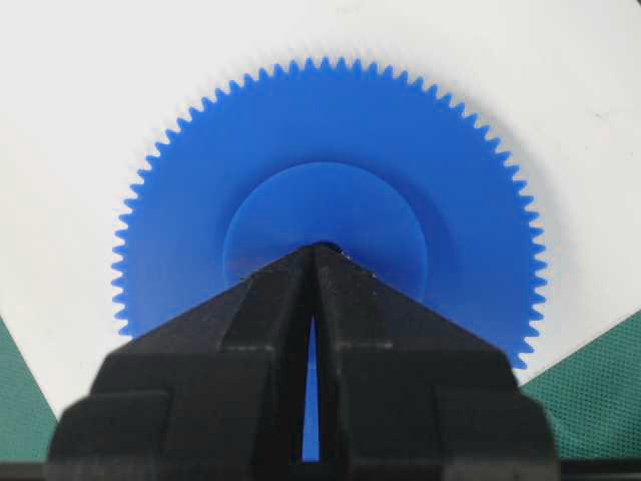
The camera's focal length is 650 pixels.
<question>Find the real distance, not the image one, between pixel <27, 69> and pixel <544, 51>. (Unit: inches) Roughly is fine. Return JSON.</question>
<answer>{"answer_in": 5}</answer>
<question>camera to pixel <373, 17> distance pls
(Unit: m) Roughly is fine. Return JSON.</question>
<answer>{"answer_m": 0.15}</answer>
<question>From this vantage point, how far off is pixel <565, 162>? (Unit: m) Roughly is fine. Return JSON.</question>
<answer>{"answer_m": 0.15}</answer>
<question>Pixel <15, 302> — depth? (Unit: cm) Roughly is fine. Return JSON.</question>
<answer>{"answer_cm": 18}</answer>
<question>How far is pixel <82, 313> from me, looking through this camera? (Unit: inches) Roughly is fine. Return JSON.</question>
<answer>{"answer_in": 7}</answer>
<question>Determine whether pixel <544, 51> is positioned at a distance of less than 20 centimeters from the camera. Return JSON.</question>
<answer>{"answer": true}</answer>
